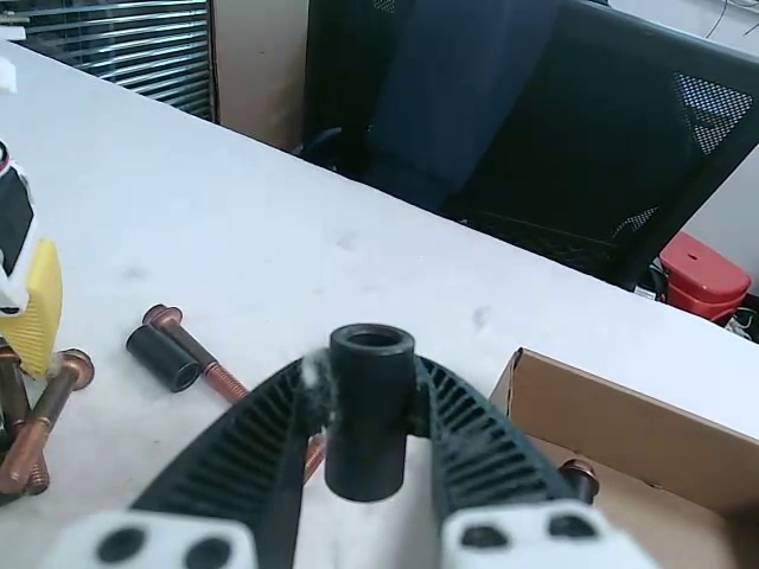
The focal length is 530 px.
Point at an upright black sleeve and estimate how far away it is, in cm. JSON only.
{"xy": [370, 409], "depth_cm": 11.6}
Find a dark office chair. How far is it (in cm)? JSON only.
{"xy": [534, 132], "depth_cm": 56.2}
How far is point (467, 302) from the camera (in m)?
0.375
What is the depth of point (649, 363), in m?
0.377
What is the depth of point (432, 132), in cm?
48.8
